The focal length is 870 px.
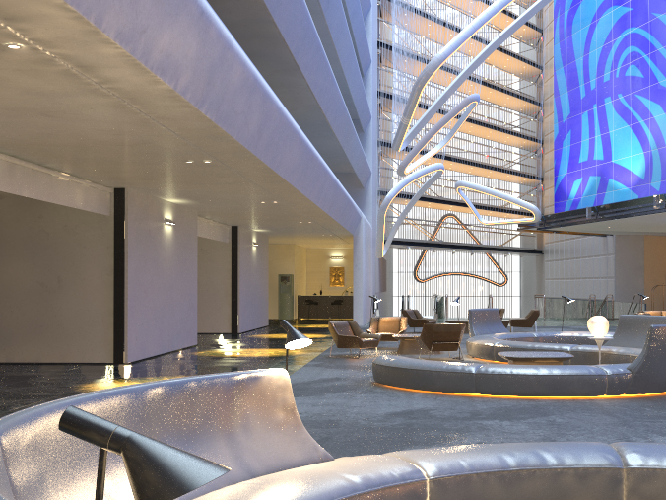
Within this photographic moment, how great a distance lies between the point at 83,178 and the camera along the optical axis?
1592 centimetres

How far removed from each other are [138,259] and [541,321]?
22.7 m

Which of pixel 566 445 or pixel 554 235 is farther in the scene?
pixel 554 235

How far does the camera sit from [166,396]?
4.83 m

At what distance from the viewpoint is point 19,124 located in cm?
1072

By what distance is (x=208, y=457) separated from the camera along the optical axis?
494cm

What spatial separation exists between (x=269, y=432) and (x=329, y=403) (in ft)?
19.3

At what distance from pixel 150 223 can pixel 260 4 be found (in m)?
5.24

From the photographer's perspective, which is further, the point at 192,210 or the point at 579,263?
the point at 579,263

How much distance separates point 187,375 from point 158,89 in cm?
733

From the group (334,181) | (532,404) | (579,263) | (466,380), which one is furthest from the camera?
(579,263)

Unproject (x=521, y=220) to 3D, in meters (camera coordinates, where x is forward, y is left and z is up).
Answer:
(39.34, -8.57, 1.34)

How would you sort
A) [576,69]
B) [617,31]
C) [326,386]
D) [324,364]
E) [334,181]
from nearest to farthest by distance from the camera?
[326,386] < [324,364] < [334,181] < [617,31] < [576,69]

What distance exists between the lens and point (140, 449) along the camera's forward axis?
1.57 m

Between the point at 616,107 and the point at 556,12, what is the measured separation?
8.00 metres

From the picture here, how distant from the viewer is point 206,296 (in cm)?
2810

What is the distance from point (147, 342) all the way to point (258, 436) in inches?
535

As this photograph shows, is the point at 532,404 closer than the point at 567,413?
No

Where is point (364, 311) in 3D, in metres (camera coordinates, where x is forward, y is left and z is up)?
(33.68, -1.20, -2.37)

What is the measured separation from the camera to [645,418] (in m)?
9.75

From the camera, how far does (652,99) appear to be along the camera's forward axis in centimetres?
3366

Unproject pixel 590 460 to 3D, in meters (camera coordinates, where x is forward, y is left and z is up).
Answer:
(5.60, -1.68, -1.37)

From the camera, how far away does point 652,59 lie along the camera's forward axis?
1327 inches
